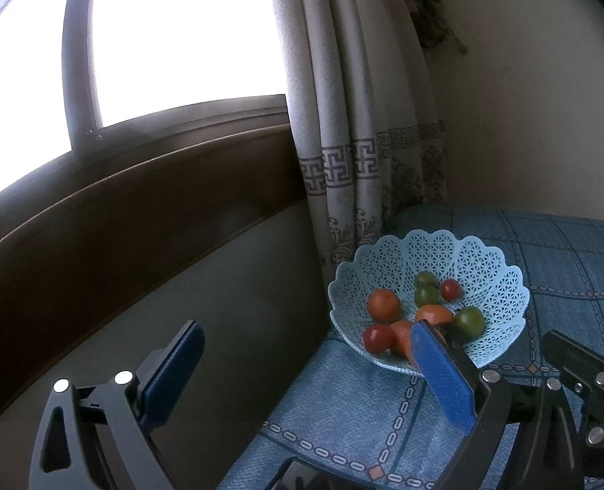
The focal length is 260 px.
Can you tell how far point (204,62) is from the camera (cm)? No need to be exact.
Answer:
around 33 cm
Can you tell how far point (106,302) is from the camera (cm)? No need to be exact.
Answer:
around 18 cm
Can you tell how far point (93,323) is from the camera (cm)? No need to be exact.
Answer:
around 17 cm
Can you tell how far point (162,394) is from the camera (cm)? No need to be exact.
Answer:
around 7 cm
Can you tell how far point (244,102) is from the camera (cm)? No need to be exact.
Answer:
around 38 cm
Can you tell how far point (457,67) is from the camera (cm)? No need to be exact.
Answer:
around 79 cm
